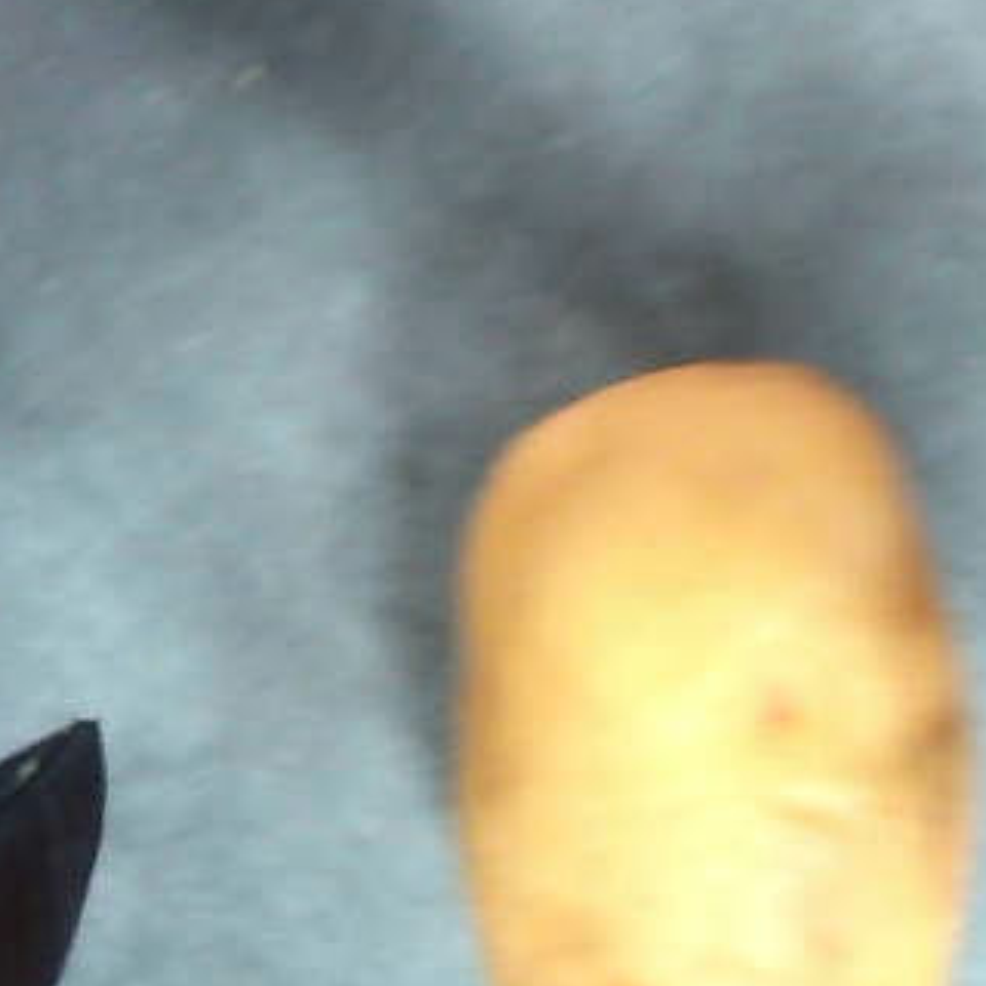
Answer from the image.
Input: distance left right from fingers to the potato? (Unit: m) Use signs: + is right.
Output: 0.013
